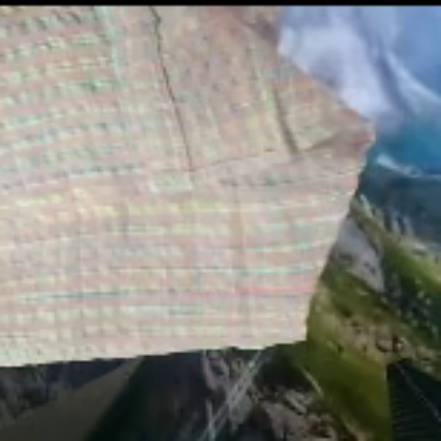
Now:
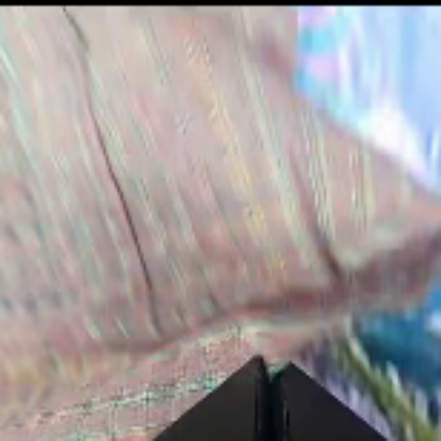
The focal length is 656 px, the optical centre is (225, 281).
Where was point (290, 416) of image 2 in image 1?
on the gripper
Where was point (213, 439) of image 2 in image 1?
on the gripper
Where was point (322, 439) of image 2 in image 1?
on the gripper
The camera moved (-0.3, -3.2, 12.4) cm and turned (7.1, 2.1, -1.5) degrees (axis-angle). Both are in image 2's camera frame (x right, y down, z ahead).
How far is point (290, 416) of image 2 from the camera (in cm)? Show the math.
In image 1: it moves with the camera, so can't triangulate
Depth by eye ~ 13.2 cm
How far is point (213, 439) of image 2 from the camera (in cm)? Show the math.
In image 1: it moves with the camera, so can't triangulate
Depth by eye ~ 11.4 cm
